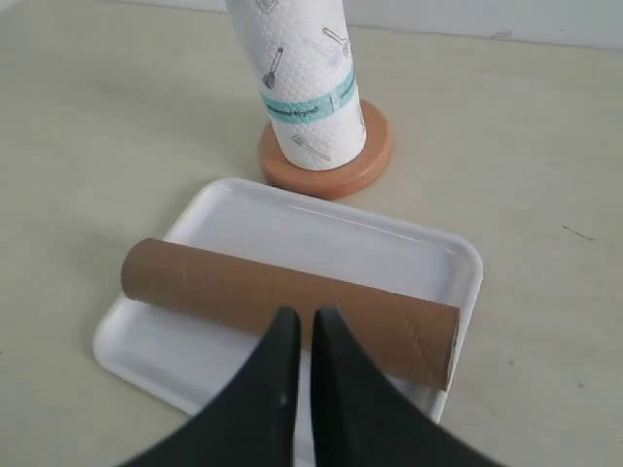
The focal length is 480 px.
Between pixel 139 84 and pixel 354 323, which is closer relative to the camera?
pixel 354 323

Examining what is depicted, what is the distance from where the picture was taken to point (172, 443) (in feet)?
0.21

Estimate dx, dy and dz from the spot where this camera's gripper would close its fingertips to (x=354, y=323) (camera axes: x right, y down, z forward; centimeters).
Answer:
(2.8, 3.6, 17.8)

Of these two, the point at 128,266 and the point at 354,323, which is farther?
the point at 128,266

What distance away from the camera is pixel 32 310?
421 millimetres

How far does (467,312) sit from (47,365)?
1.061 ft

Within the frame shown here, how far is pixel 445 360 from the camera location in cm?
27.1

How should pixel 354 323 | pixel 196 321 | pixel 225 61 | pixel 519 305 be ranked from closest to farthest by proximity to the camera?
1. pixel 354 323
2. pixel 519 305
3. pixel 196 321
4. pixel 225 61

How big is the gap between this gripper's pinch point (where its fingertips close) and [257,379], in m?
0.04

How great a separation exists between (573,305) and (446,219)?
0.11 m

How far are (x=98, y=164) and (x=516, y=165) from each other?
43.2 centimetres

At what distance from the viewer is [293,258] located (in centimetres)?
39.9

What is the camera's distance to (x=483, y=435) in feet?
0.94

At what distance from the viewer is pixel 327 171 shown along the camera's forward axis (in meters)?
0.43

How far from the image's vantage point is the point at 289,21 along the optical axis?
326 millimetres

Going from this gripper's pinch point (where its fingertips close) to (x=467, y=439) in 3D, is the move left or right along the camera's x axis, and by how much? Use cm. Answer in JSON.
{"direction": "right", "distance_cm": 9.4}

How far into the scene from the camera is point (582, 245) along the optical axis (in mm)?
355

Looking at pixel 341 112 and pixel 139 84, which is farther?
pixel 139 84

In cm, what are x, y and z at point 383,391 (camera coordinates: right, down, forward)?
(1.2, 2.9, 8.0)

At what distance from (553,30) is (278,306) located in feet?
1.34

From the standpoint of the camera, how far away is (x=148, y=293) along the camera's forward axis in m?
0.37

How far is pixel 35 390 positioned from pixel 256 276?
19.7 cm

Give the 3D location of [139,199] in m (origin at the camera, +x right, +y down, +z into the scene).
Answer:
(-0.173, -0.015, 0.488)

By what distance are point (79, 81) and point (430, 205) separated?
0.53 meters

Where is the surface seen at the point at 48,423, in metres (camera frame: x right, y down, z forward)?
(-0.189, 0.151, 0.348)

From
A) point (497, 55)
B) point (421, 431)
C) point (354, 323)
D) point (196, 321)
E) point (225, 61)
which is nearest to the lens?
point (421, 431)

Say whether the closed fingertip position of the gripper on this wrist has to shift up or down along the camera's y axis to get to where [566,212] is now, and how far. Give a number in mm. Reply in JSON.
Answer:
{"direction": "up", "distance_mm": 33}
